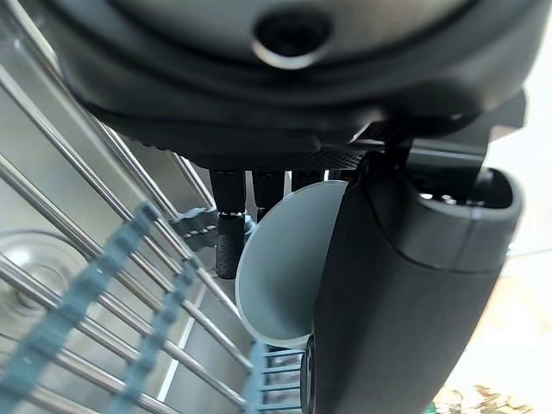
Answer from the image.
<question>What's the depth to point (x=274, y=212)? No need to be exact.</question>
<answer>12 cm, roughly.</answer>
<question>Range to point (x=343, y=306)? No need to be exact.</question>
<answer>Around 7 cm.</answer>
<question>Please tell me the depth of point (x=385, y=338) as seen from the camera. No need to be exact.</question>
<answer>Somewhere near 7 cm.</answer>
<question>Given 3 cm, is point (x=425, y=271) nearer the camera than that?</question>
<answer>No</answer>
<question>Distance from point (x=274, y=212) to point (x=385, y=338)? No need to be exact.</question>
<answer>I get 7 cm.</answer>
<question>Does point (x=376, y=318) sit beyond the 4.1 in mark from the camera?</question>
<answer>No</answer>
